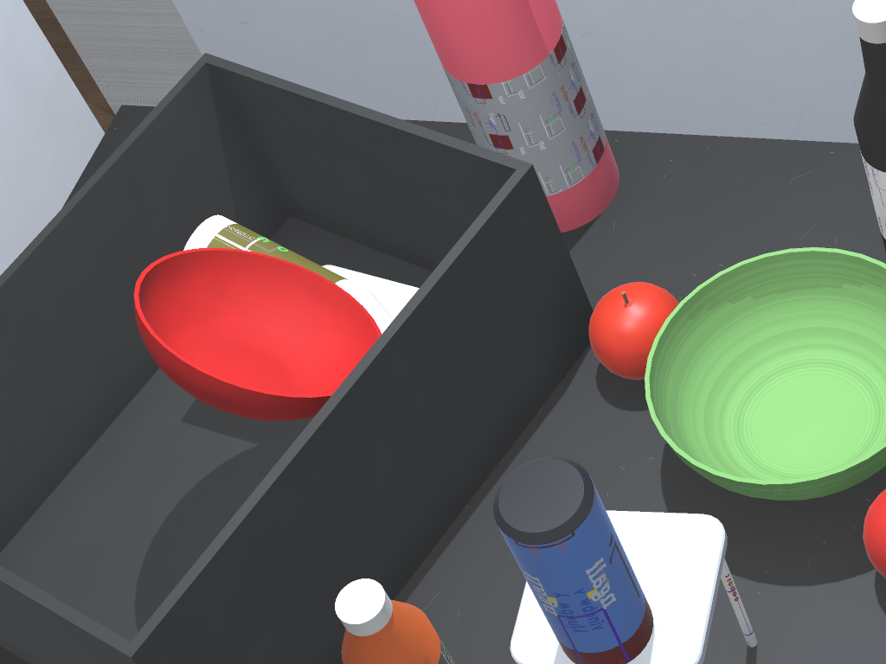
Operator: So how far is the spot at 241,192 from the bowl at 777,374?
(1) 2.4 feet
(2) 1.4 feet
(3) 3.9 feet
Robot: 2
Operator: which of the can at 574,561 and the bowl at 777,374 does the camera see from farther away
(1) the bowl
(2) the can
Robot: 1
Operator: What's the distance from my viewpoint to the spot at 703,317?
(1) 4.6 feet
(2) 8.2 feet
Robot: 1
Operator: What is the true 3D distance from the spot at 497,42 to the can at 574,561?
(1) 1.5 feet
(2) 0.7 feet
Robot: 1
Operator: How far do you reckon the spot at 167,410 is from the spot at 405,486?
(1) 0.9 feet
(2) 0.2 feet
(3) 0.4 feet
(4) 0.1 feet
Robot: 1
